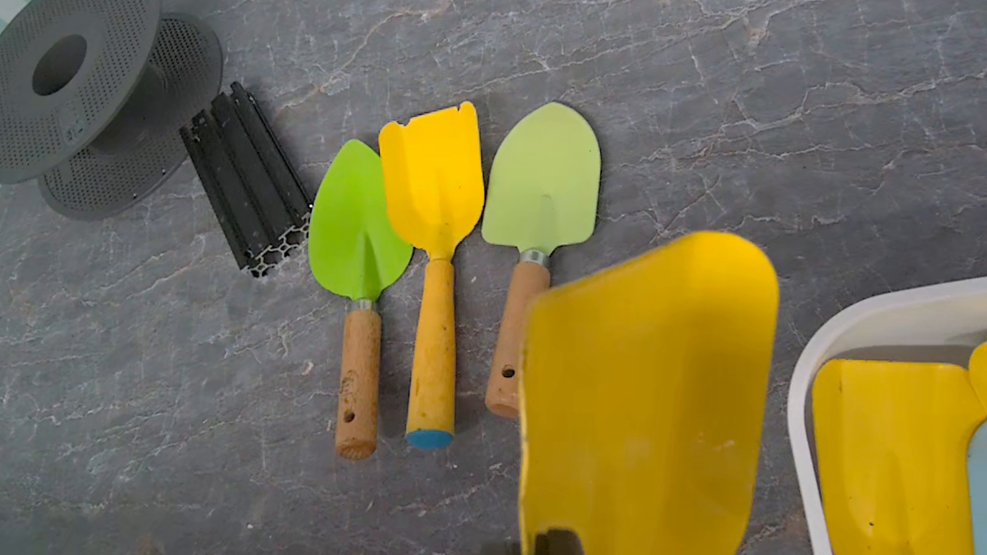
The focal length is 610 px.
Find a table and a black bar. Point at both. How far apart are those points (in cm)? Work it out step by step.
Table: pixel (892, 95), depth ~ 34.2 cm
Black bar: pixel (243, 178), depth ~ 44.7 cm
Gap across the image ~ 41.5 cm
Depth gap = 44.7 - 34.2 = 10.5 cm
Total distance = sqrt(gap across the image**2 + depth gap**2) = sqrt(41.5**2 + 10.5**2) = 42.8 cm
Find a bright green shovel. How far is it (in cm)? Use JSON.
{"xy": [359, 226], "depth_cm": 41.4}
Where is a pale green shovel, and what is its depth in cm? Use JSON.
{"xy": [544, 178], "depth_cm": 38.6}
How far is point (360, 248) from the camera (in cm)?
40.9
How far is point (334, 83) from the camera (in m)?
0.478
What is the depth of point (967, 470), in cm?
25.4
